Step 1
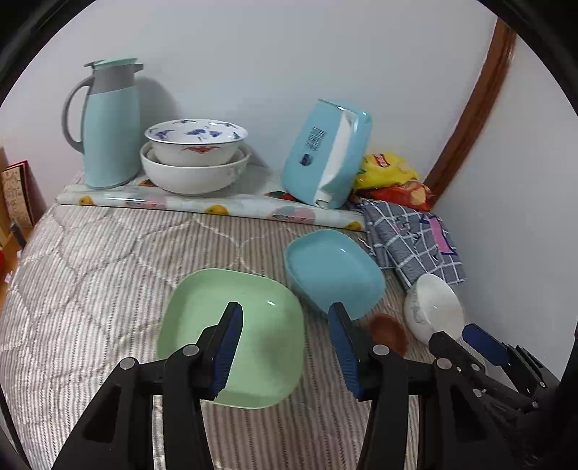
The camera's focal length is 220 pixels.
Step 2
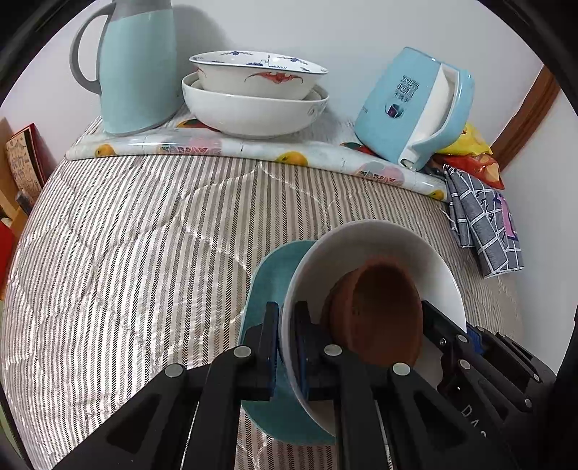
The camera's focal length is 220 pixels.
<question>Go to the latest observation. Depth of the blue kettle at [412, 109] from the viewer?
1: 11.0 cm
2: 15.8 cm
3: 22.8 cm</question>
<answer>3</answer>
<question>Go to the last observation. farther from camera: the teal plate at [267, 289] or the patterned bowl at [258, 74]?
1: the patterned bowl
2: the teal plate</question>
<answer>1</answer>
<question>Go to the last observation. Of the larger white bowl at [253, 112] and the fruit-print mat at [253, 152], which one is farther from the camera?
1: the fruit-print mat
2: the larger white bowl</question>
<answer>1</answer>
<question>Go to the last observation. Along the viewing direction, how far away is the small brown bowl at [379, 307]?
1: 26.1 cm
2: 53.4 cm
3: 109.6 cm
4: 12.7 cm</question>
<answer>4</answer>
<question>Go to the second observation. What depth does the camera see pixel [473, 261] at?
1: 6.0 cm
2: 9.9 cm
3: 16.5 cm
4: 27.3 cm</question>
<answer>4</answer>
